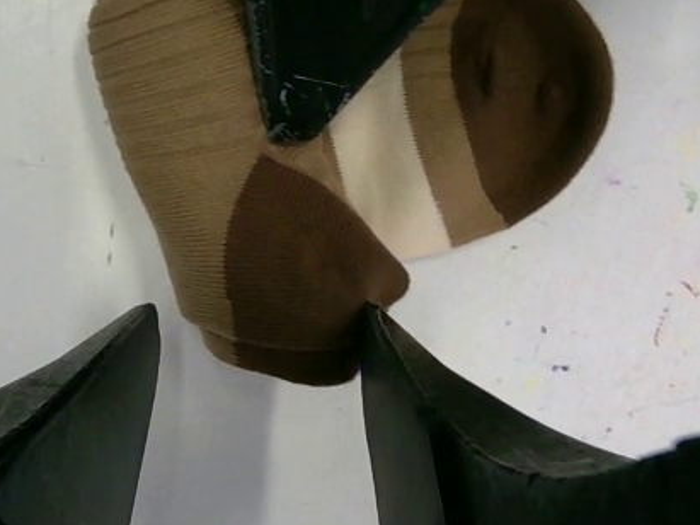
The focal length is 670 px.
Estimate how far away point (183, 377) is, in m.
0.196
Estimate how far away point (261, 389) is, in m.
0.202
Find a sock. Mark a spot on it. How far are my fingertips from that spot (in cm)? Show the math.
Where the fingertips would meet: at (257, 323), depth ≈ 14.9 cm
Sock: at (477, 123), depth ≈ 18.6 cm
Ahead = object depth - fingertip depth = 18.6 - 14.9 = 3.7 cm
Right of the fingertips ≈ 6.0 cm
Down from the fingertips ≈ -5.1 cm
Straight-line distance = sqrt(ahead^2 + right^2 + down^2) = sqrt(3.7^2 + 6.0^2 + (-5.1)^2) = 8.7 cm
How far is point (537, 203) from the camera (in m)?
0.189
